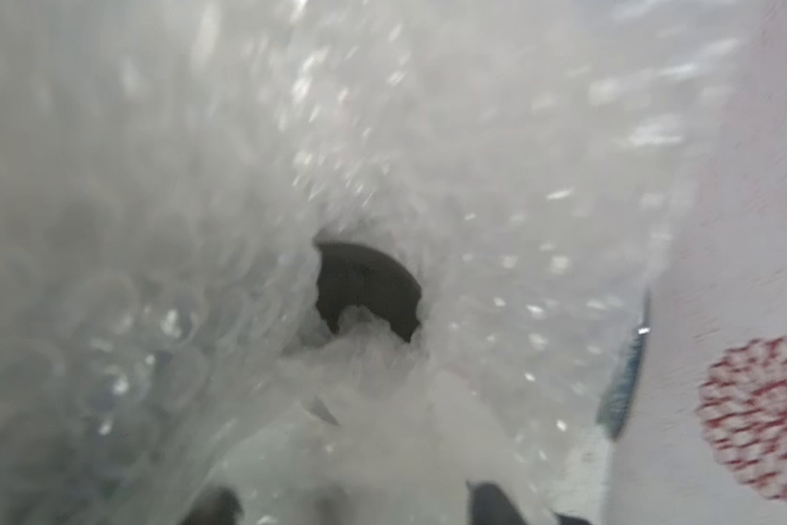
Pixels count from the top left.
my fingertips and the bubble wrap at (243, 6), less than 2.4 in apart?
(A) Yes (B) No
(B)
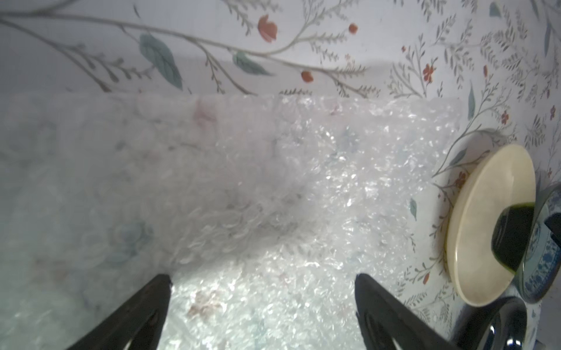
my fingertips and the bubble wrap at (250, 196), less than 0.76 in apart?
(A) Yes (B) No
(B)
